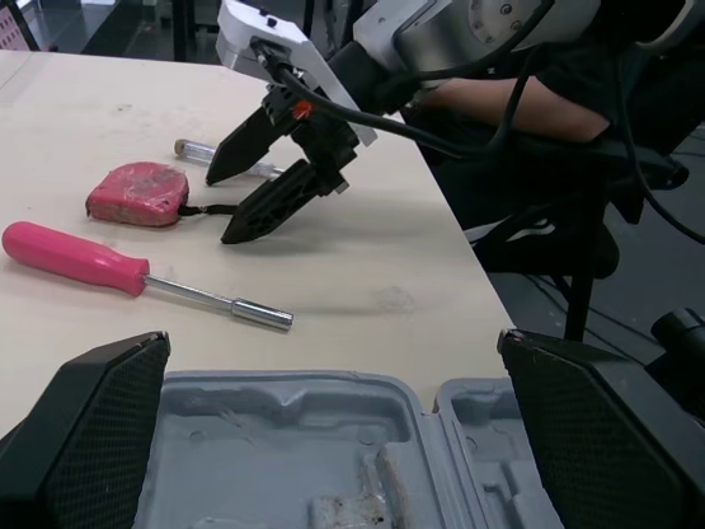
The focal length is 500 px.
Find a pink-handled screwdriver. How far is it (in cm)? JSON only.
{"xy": [46, 248], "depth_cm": 28.4}
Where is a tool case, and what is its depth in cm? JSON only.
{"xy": [305, 488], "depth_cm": 19.7}
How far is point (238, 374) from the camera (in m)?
0.223
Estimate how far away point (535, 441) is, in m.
0.088
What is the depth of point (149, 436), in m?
0.092
